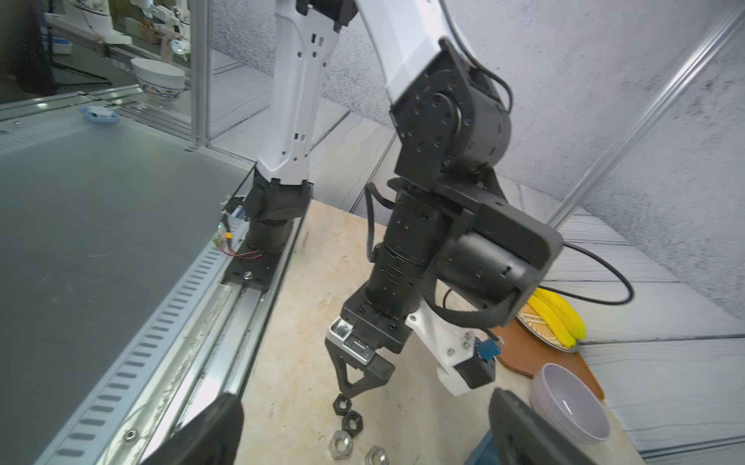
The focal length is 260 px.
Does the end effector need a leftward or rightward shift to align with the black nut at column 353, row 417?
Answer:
left
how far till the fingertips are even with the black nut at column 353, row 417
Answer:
approximately 138 millimetres
